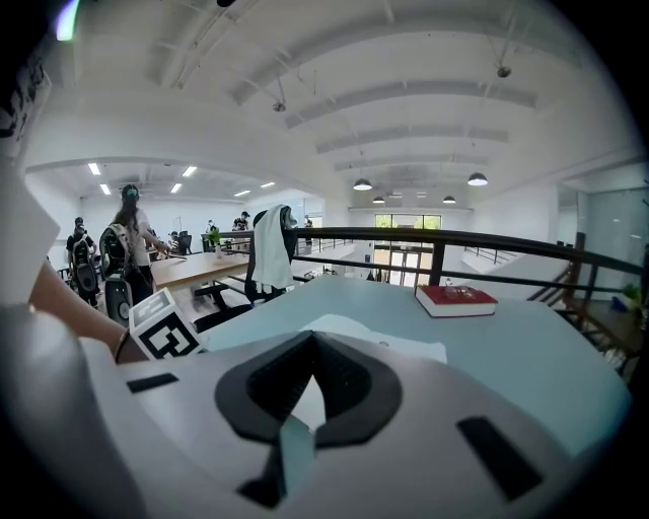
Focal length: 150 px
<question>How far back from the lens is the spot at pixel x=382, y=162?
1. 159 cm 2. 450 cm 3. 267 cm</question>
<answer>2.</answer>
<question>Could you tell me how far apart the spot at pixel x=423, y=320 and the spot at pixel x=397, y=194 really are?
1. 425 cm 2. 1022 cm 3. 1585 cm 4. 659 cm</question>
<answer>4.</answer>
<question>Verify: the spot at pixel x=375, y=250 has smaller depth from the camera than the spot at pixel x=423, y=320.
1. Yes 2. No</question>
<answer>2.</answer>
<question>How far away from the viewer does the spot at pixel x=192, y=154 sit?
1. 253 cm 2. 365 cm 3. 525 cm 4. 176 cm</question>
<answer>4.</answer>
